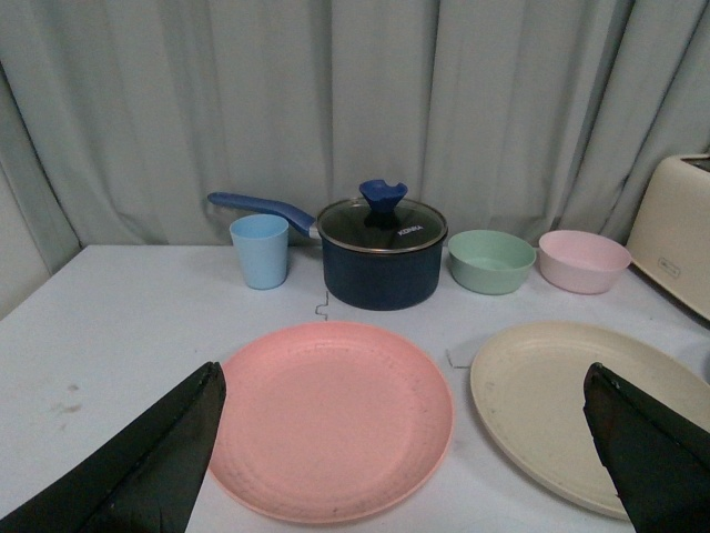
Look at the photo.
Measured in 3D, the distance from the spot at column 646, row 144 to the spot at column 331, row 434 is 57.5 centimeters.
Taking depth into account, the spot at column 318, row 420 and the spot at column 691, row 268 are 50.2 centimeters apart.
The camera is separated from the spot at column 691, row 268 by 55.4 centimeters.
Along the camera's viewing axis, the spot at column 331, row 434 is 39.7 centimeters out.
